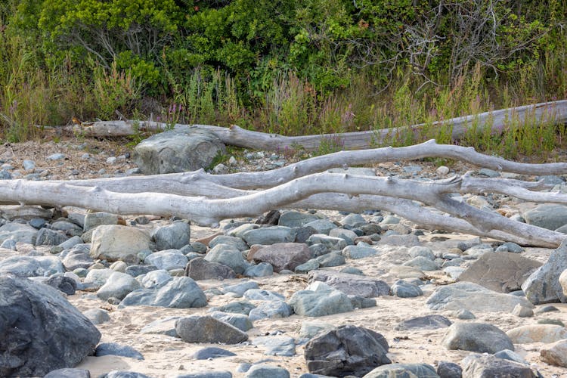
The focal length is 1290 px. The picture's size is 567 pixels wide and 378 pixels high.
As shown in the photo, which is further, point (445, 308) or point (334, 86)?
point (334, 86)

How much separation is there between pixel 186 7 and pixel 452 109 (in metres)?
5.44

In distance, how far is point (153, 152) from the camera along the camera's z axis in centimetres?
1520

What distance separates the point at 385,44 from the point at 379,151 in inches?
390

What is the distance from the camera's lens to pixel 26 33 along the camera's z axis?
2023 centimetres

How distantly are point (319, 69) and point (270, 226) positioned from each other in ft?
31.9

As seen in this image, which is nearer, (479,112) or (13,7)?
(479,112)

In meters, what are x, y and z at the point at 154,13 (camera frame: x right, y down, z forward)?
(-1.92, -2.60, 19.23)

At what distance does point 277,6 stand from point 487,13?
330 centimetres

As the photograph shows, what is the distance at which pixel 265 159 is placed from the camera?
16203 millimetres

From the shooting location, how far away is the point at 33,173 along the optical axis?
49.1 ft

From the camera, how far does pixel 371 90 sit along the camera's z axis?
2064 cm

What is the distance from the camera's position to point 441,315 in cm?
582

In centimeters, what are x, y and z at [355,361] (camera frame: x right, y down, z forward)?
(25, 60, 452)

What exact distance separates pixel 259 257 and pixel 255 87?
12218 mm

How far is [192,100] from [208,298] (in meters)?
11.4

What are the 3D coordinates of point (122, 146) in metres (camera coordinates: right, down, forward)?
(-2.17, -0.57, 17.37)

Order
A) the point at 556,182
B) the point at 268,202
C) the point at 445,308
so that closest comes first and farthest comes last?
the point at 445,308 < the point at 268,202 < the point at 556,182

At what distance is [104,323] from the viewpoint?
585 centimetres

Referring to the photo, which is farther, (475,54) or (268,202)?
(475,54)

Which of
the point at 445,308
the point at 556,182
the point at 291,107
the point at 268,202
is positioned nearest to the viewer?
the point at 445,308

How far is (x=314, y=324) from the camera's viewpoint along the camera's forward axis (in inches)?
216

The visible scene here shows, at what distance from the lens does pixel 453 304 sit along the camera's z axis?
6.17m
